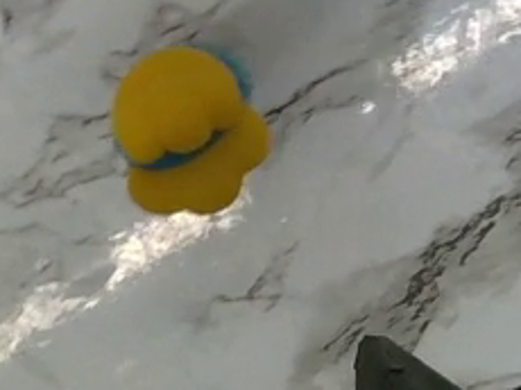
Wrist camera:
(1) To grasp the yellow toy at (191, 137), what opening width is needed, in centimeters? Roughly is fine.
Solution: 3 centimeters
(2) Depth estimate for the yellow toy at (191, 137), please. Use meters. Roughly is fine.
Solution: 0.16 meters
